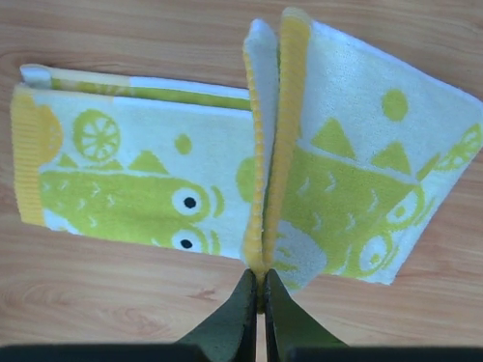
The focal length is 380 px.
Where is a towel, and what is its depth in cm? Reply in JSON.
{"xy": [317, 171], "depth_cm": 21.4}
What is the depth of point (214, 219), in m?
0.29
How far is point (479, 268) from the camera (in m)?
0.29
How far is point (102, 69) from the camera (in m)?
0.26
